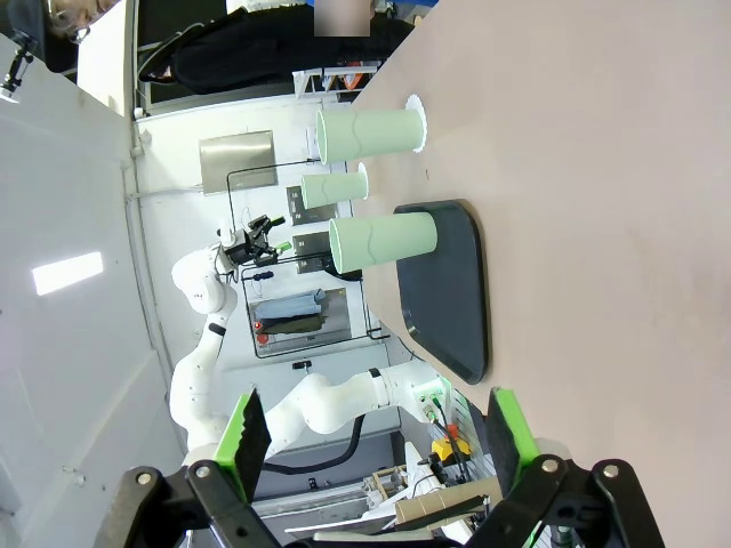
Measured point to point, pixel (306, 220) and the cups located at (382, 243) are 3.82 m apart.
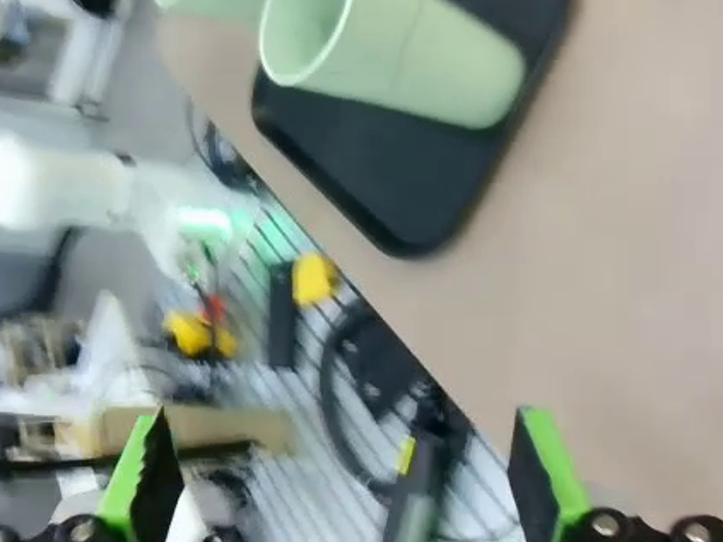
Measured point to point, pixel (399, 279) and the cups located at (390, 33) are 0.21 m apart.
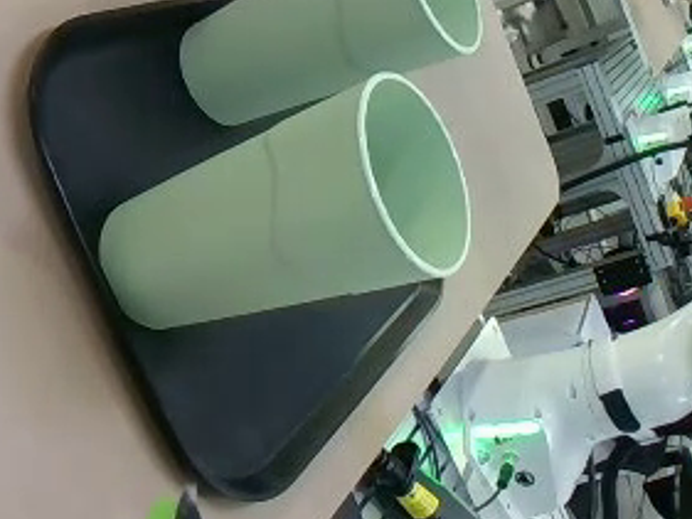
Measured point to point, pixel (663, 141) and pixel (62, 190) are 2.12 m apart.
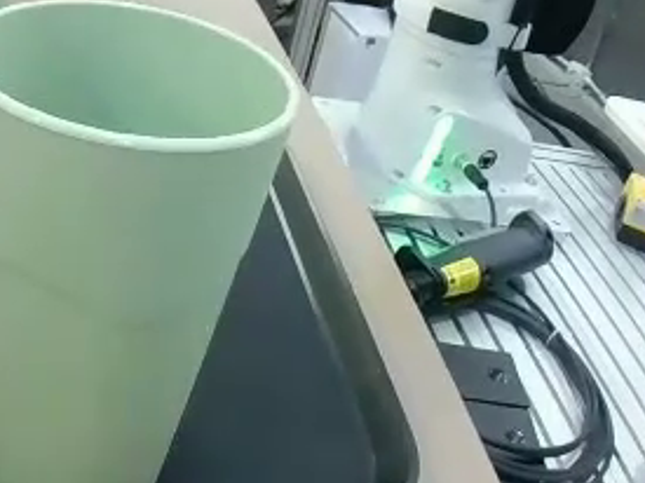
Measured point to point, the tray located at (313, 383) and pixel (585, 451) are 0.34 m apart.
